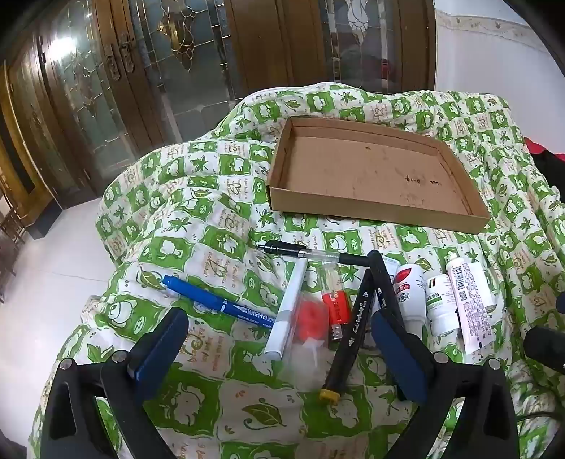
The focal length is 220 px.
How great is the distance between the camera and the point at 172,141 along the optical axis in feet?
3.81

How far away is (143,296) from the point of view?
0.410 feet

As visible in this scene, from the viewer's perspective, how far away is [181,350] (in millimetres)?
105

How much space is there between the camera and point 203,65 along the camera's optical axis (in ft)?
2.76

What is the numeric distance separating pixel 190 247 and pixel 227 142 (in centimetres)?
21.0

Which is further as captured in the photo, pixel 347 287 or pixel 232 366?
pixel 347 287

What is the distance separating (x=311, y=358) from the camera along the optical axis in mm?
138

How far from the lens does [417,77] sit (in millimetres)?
778

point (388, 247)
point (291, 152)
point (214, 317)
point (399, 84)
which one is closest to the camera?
point (214, 317)

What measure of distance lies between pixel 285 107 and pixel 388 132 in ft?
0.61

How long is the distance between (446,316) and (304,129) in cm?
35.5

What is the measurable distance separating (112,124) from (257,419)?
1.67 m

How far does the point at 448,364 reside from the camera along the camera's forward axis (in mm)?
53

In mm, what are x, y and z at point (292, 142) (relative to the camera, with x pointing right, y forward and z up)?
(17, 361, 150)

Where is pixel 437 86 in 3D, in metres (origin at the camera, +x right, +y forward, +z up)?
(0.796, 0.750, 0.760)

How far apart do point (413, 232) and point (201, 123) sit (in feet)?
3.96

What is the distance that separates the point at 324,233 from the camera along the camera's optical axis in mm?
257

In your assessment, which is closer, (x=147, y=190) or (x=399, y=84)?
(x=147, y=190)

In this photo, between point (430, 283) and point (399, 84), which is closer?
point (430, 283)

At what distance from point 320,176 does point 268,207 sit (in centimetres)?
8.7

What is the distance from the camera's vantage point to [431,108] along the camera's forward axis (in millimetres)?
305

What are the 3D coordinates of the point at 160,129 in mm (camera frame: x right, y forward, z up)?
(-730, 1096, 616)

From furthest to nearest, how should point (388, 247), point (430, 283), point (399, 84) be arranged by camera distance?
point (399, 84)
point (388, 247)
point (430, 283)
